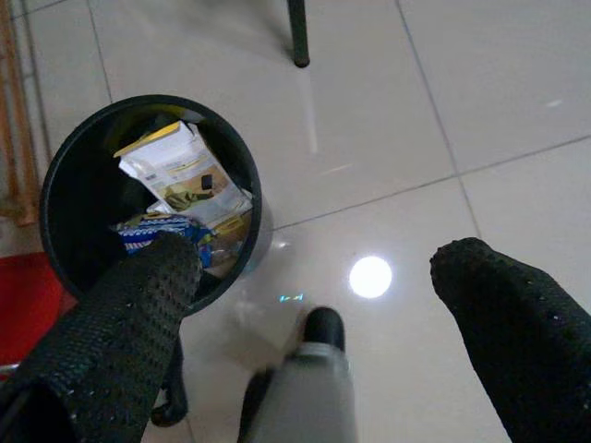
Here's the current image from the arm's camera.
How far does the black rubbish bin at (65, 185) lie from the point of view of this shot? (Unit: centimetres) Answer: 47 centimetres
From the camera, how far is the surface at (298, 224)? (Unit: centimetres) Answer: 66 centimetres
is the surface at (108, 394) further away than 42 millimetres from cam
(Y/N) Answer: Y
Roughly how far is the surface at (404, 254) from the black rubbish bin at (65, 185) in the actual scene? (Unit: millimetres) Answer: 514 millimetres
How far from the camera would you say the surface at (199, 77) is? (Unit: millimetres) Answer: 696 millimetres
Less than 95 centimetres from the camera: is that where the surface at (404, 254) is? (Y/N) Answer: Y
